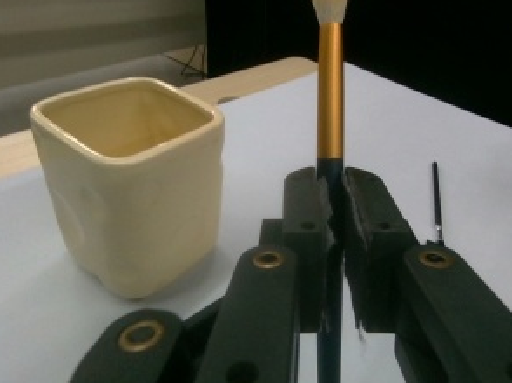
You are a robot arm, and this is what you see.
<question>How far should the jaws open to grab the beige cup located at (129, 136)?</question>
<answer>9.7 cm</answer>
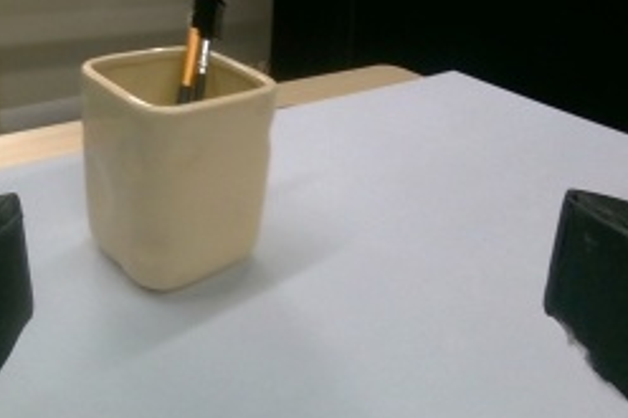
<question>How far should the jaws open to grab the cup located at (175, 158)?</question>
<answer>9.7 cm</answer>
